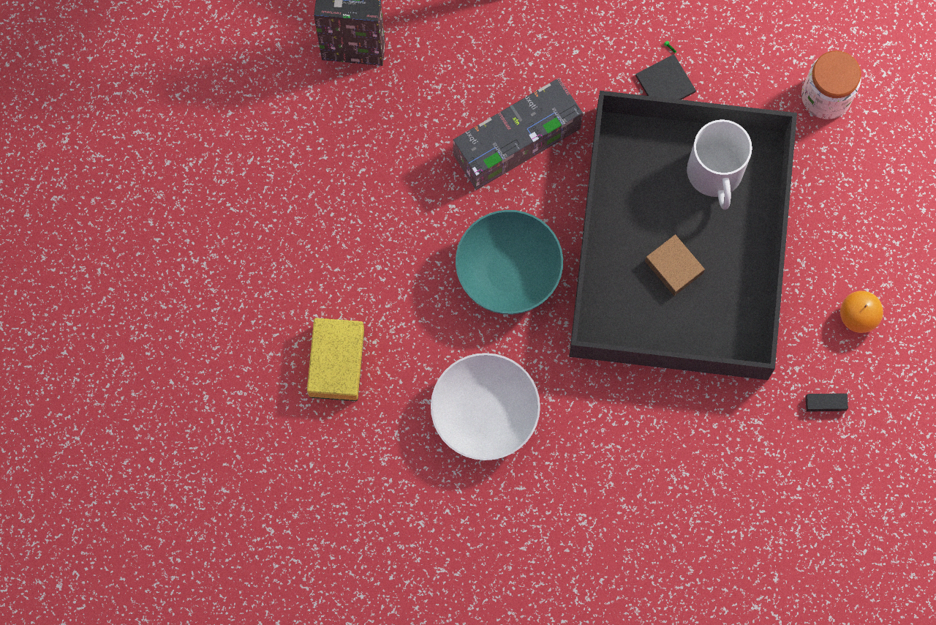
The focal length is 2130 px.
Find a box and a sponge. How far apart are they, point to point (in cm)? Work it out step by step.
Box: pixel (517, 133), depth ≈ 321.9 cm
Sponge: pixel (336, 359), depth ≈ 316.4 cm
Difference in the image plane ≈ 43.4 cm
Depth difference = 321.9 - 316.4 = 5.5 cm
Total distance = √(difference in the image plane² + depth difference²) = √(43.4² + 5.5²) = 43.7 cm
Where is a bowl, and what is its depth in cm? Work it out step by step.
Location: (509, 262)
Opposite edges: (455, 262), (562, 262)
Span in the image = 562 - 455 = 107 px
Real span ≈ 16.0 cm
Depth = focal length · real span / span in the image = 2130 · 16.0 / 107 = 318.5 cm
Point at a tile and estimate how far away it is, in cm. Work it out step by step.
Location: (666, 80)
Opposite edges: (646, 93), (685, 72)
Span in the image = √((685 - 646)² + (93 - 72)²) = 44 px
Real span ≈ 6.9 cm
Depth = focal length · real span / span in the image = 2130 · 6.9 / 44 = 334.0 cm
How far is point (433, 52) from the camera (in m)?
3.330
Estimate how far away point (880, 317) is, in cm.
317.8
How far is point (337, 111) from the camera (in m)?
3.306
